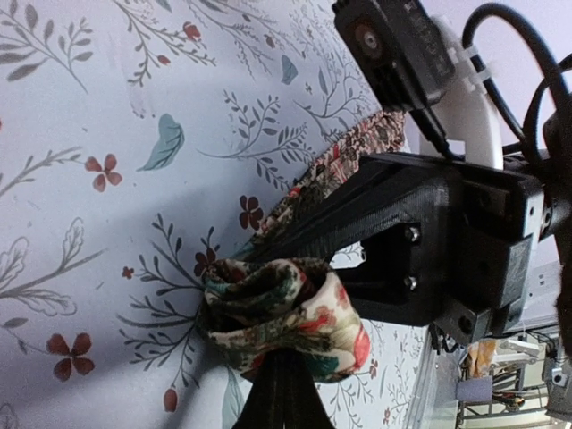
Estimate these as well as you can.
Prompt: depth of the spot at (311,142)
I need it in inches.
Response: 8.0 inches

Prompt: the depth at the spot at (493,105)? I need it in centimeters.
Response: 9.9 centimeters

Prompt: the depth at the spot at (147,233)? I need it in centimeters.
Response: 9.1 centimeters

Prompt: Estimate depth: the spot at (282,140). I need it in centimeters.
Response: 17.2 centimeters

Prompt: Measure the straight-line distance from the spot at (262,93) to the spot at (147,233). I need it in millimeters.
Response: 111 millimeters

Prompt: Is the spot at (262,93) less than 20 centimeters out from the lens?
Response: yes

